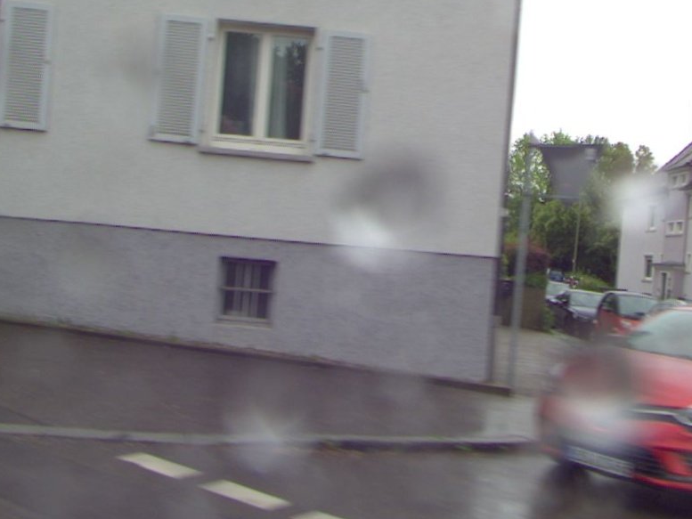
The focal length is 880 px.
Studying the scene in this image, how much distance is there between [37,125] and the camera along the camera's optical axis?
1034 cm

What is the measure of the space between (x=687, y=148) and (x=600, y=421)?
50632mm

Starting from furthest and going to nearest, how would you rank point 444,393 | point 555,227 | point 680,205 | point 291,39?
point 555,227 > point 680,205 > point 291,39 > point 444,393

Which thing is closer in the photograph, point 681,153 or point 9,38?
point 9,38

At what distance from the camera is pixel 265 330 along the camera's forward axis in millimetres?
10383

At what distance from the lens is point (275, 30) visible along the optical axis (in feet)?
34.5

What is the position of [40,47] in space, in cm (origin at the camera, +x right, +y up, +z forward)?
(-353, 237, 1031)

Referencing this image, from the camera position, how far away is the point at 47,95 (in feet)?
33.9

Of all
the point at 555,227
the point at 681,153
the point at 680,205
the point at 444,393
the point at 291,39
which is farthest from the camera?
the point at 555,227

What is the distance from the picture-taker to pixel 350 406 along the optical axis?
10.3 metres

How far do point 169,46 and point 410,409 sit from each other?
494 centimetres

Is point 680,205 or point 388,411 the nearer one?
point 388,411

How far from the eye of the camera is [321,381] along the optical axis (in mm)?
9457

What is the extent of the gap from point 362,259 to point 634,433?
486 centimetres

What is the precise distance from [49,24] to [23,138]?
1312 mm

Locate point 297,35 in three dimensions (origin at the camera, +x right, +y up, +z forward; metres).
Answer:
(-0.57, 2.59, 10.52)

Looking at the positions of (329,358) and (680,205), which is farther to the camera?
(680,205)

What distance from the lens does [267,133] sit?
10.6 m

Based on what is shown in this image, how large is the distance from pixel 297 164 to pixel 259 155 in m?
0.45

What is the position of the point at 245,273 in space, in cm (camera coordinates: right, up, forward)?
(-119, -16, 1054)

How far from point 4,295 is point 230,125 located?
3.28 metres

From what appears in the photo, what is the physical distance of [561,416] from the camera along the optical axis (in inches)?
253

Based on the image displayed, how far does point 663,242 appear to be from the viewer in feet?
153
